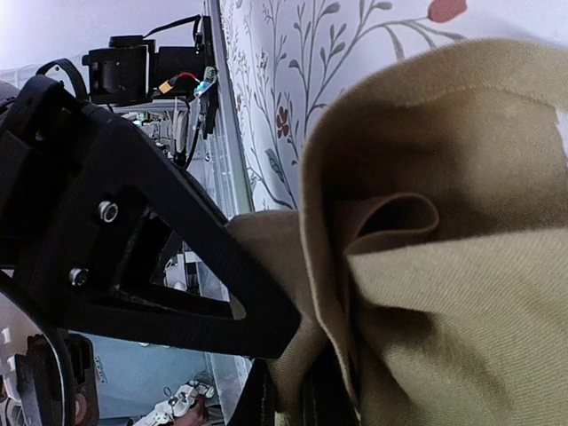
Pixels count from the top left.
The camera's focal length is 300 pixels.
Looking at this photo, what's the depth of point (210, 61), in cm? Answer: 32.5 cm
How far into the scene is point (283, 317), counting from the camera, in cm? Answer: 7.5 cm
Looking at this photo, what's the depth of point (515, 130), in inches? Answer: 1.6 in
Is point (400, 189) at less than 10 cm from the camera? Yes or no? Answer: yes
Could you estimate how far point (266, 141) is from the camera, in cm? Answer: 15.9 cm
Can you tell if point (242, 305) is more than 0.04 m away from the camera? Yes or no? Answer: yes
